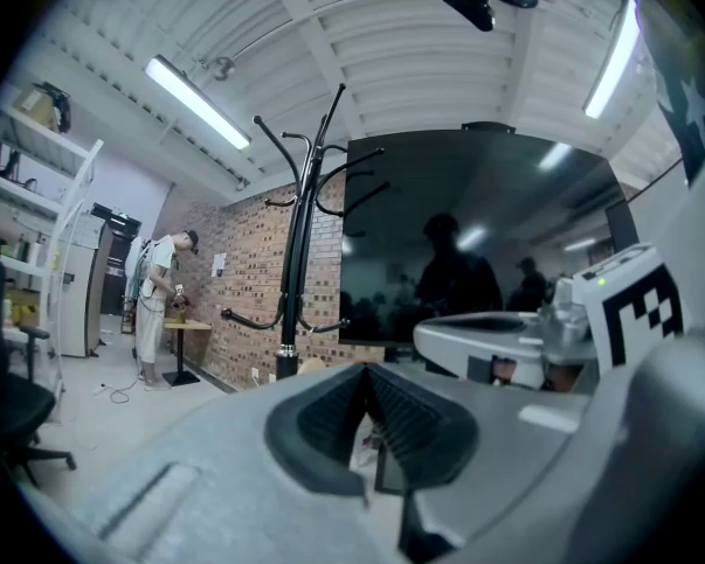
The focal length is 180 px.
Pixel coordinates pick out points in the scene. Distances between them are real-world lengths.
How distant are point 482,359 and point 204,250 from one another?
9.944 feet

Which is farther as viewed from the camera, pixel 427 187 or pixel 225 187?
pixel 225 187

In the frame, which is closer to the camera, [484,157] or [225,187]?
[484,157]

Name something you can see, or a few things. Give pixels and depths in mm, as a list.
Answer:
- dark screen (513, 213): 339 mm
- coat rack (289, 285): 365 mm

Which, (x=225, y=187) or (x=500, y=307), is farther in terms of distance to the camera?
(x=225, y=187)

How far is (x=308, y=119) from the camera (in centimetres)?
132.8

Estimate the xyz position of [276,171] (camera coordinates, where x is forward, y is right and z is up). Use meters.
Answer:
(1.928, -0.982, 1.423)

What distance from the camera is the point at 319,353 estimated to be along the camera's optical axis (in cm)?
127.5

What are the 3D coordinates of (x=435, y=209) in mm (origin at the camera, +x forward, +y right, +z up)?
(409, 214, 187)

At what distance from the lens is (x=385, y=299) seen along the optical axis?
0.424m

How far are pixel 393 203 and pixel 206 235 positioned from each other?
2.898 metres

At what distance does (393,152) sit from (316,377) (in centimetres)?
62.0

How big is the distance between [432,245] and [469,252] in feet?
0.303

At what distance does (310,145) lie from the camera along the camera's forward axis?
0.451 meters

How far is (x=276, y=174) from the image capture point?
1893mm

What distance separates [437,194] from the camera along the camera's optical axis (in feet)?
1.348

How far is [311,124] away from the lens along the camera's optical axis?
1.385 meters

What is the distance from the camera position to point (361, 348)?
1.194 metres
